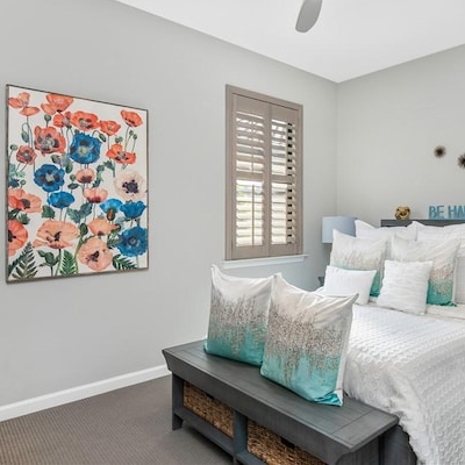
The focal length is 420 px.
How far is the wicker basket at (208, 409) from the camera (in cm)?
233.8
